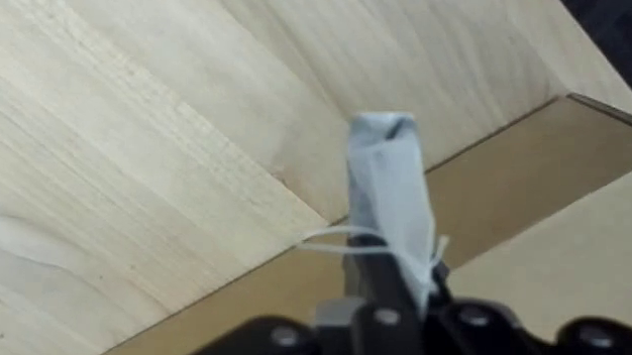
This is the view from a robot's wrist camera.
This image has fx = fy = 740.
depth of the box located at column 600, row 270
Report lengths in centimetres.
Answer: 31.3 centimetres
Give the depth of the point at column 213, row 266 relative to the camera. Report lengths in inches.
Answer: 14.2 inches
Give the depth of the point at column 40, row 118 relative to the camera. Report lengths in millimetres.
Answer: 316 millimetres
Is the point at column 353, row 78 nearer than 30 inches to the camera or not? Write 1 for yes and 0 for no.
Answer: 1
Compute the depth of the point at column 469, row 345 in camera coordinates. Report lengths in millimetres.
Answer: 122 millimetres
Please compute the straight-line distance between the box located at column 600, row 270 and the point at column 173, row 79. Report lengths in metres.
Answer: 0.198 metres
